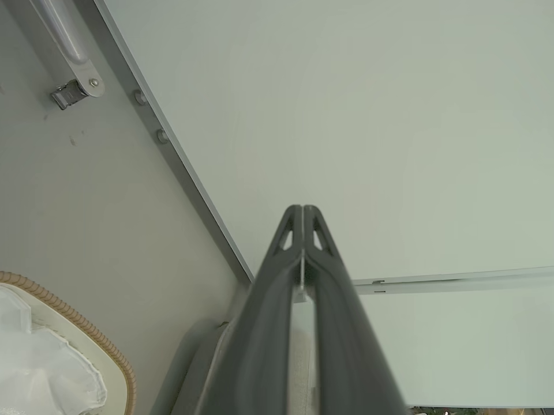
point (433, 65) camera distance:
45.5 cm
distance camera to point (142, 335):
60.6 cm
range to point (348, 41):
46.6 cm
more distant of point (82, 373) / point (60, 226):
point (60, 226)
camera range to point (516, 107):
45.8 cm
